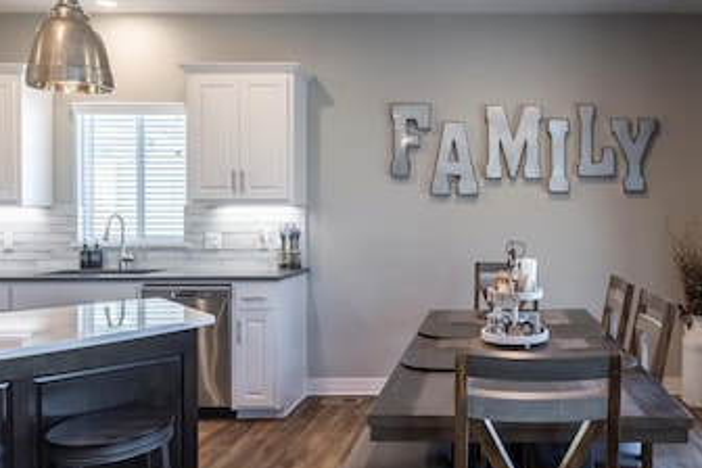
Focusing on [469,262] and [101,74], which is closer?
[101,74]

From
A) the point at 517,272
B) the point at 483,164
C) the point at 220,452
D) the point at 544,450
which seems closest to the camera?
the point at 544,450

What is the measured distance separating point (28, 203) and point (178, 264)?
1144mm

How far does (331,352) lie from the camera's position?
17.1 feet

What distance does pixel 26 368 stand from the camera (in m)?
2.51

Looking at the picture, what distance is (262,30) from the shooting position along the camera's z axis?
5242mm

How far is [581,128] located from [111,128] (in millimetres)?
3700

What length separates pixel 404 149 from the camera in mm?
5031

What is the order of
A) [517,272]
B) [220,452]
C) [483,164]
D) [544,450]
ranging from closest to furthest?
[544,450] < [517,272] < [220,452] < [483,164]

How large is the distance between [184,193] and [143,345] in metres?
2.76

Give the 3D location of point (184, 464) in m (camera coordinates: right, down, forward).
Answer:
(-0.70, 1.00, 2.96)

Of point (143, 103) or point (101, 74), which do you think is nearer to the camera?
point (101, 74)

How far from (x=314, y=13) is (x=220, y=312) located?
93.8 inches

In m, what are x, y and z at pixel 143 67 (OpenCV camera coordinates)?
(-1.59, -1.31, 5.40)

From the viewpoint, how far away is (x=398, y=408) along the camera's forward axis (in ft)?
6.50

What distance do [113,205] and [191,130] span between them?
1.01 metres

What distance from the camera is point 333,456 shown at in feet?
12.9

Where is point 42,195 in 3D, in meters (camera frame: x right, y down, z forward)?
(-2.32, -0.30, 5.41)

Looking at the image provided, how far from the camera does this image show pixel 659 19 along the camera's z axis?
470cm

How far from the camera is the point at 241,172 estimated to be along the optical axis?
4.94 m

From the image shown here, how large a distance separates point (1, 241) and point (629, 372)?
4993 mm

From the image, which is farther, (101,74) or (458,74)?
(458,74)

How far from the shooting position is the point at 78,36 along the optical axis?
2835mm
